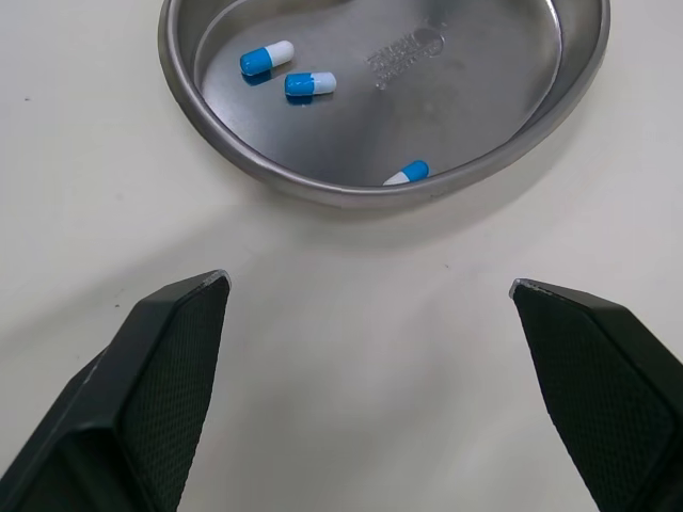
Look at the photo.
> Work out how far the surface at [588, 357] is from the camera's viewpoint. (in cm)
The surface at [588, 357] sits 7.2 cm from the camera.
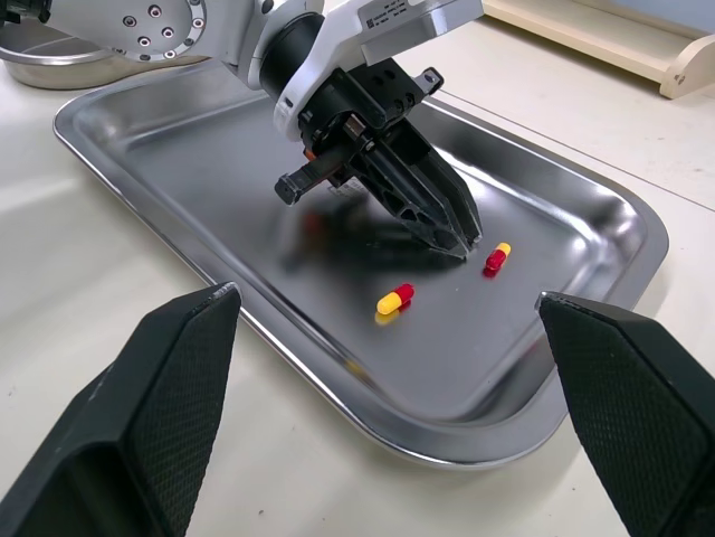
> Work out how far the surface at [380, 424] is from the camera's viewpoint. (in cm)
The surface at [380, 424] sits 13.4 cm from the camera.
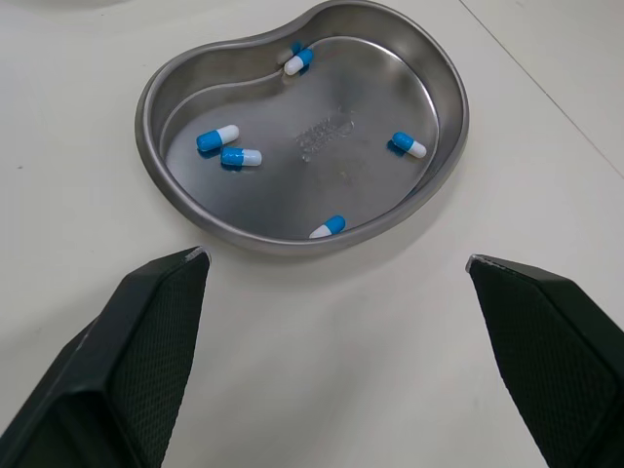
> Work out how far the surface at [303, 435] is from the camera's viewpoint. (in cm)
The surface at [303, 435] sits 14.4 cm from the camera.
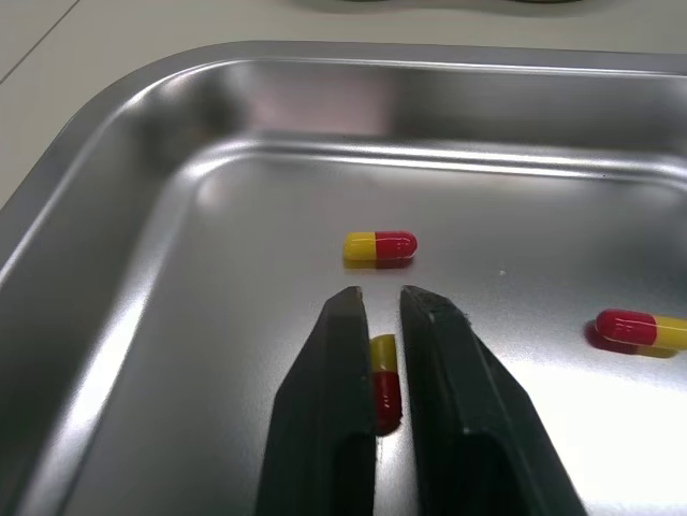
> Work out how far the surface at [327, 131] is from the camera's viewpoint. (in cm)
The surface at [327, 131] sits 13.5 cm from the camera.
